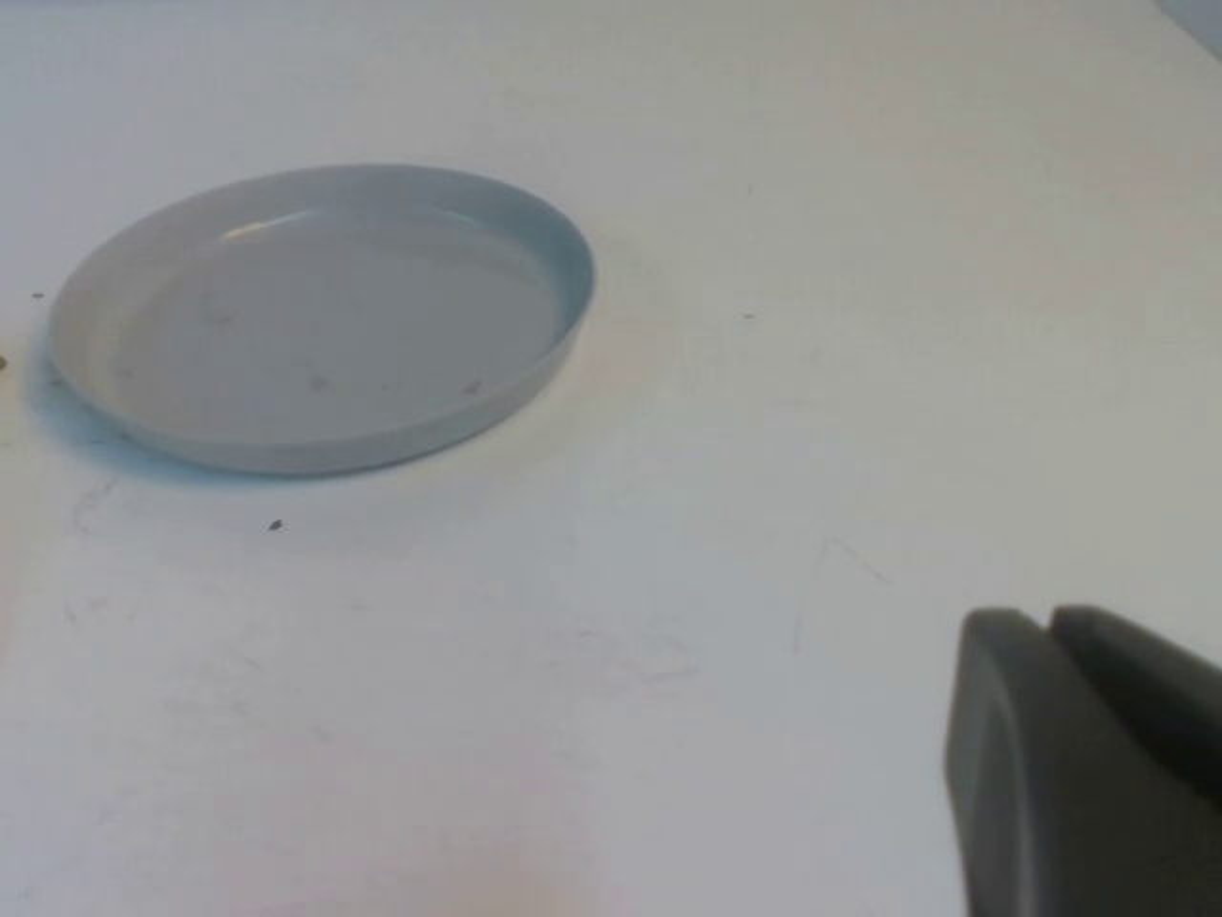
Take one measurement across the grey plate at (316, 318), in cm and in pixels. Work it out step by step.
Actual span ≈ 18.7 cm
Edges: (48, 319), (583, 319)
Span in the image = 583 − 48 = 535 px
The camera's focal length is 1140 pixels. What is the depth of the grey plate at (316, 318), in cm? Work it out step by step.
Distance from the camera = focal length × actual span / span in the image = 1140 × 18.7 / 535 = 39.8 cm
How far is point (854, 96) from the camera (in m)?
0.596
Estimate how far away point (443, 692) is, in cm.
29.5
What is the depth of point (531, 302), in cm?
43.9
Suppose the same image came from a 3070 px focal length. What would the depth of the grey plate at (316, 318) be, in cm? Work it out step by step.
Distance from the camera = focal length × actual span / span in the image = 3070 × 18.7 / 535 = 107.3 cm
